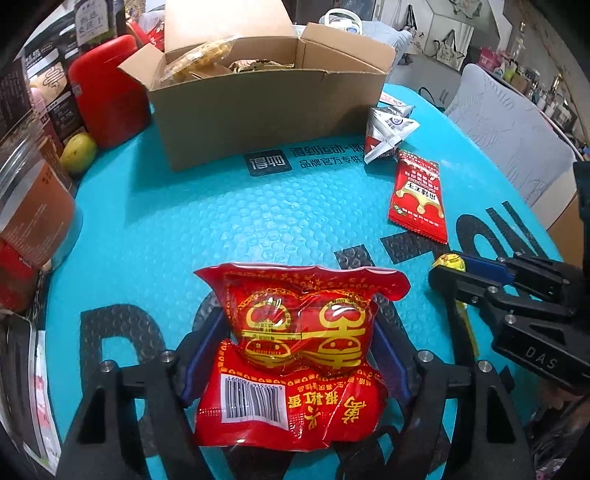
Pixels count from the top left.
Input: Which one is less deep in the scene, the red snack packet near (298, 354) or the open cardboard box near (266, 110)?
Output: Going with the red snack packet.
Input: Which one is less deep in the scene, the surface at (118, 278) or the surface at (204, 397)?
Output: Going with the surface at (204, 397).
Input: Which one is less deep in the scene, the surface at (269, 239) or the surface at (348, 422)?
Output: Going with the surface at (348, 422).
